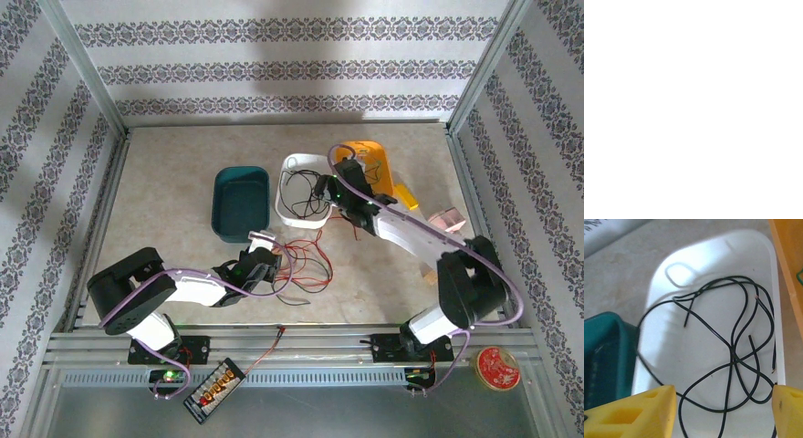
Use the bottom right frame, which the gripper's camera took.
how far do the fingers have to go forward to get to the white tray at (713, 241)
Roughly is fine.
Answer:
7 in in the pointing direction.
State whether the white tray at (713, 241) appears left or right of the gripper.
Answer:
Left, that's it.
